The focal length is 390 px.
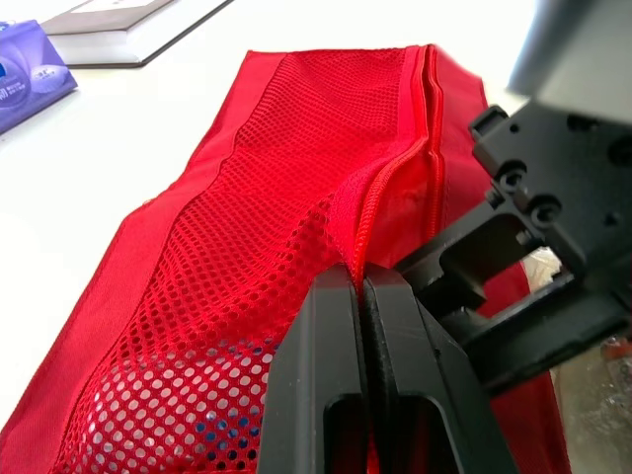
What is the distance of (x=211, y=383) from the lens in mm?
111

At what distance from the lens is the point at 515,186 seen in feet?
0.314

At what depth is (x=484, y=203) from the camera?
10.7cm

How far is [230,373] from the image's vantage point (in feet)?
0.368

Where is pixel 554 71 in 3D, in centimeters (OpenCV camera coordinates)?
(4.4, -3.0, 7.0)

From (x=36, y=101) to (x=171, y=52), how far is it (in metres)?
0.138

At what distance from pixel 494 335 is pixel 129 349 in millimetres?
107

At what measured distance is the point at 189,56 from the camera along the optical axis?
0.393 metres

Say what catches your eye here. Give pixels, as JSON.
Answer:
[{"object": "mesh pocket", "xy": [295, 148]}]

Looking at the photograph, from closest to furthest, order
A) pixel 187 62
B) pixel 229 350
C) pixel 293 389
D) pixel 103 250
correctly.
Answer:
pixel 293 389, pixel 229 350, pixel 103 250, pixel 187 62

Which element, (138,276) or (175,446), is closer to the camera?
(175,446)

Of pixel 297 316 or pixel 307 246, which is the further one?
pixel 307 246

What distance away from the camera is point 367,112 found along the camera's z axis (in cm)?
21.4

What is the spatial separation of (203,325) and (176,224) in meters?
0.066

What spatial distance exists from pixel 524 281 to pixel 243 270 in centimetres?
10.4

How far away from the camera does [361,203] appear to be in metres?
0.107

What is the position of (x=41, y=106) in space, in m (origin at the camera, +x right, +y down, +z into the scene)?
(-0.251, -0.121, 0.354)

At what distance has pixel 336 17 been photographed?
0.393 meters
